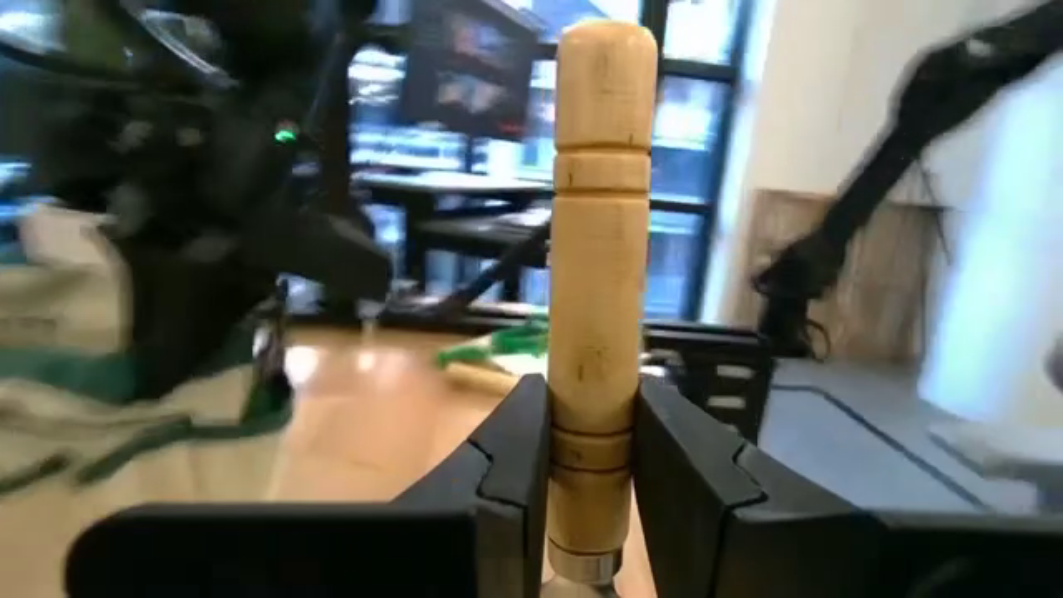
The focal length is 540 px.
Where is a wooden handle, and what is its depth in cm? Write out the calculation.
Location: (607, 50)
Edges: (552, 295), (642, 298)
Apparent size = √((642 - 552)² + (298 - 295)²) = 90 px
Physical size ≈ 1.5 cm
Distance = focal length · physical size / apparent size = 540 · 1.5 / 90 = 9.0 cm
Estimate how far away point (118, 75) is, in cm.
20.4
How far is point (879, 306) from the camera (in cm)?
311.5
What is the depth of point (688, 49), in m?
3.02
